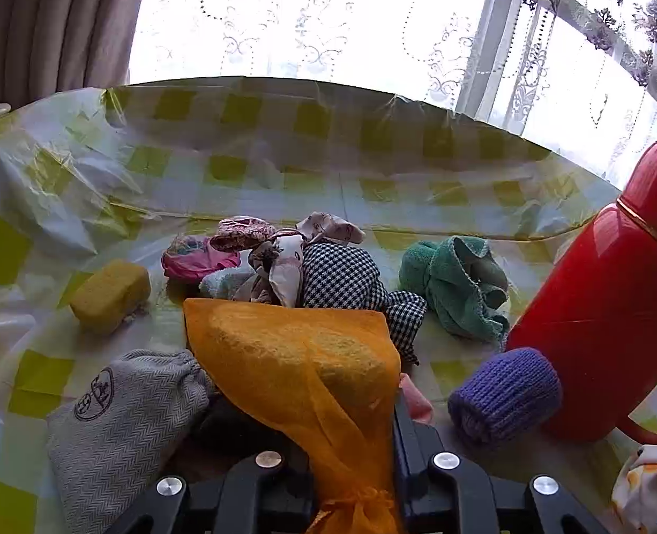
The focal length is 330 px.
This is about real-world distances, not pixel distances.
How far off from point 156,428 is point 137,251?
0.24 meters

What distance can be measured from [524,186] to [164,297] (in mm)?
559

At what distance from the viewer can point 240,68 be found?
20.89 inches

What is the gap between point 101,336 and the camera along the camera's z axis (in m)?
0.21

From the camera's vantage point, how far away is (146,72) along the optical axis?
17.92 inches

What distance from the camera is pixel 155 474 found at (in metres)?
0.12

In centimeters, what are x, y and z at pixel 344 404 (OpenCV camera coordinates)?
(0.4, 4.0, 9.0)

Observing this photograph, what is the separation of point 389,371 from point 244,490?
2.21 inches

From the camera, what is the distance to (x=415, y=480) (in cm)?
6.6

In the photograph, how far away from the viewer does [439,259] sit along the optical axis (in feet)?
0.87

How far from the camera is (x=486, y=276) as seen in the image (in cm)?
28.9

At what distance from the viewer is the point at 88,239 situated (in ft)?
0.94

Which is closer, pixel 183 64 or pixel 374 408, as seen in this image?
pixel 374 408

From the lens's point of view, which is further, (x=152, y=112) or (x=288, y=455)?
(x=152, y=112)

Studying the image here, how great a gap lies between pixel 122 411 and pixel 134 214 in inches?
11.32

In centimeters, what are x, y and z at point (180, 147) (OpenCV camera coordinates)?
(-21.3, -17.7, 42.2)

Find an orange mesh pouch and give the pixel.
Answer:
(307, 370)

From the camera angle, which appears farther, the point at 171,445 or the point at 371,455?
the point at 171,445
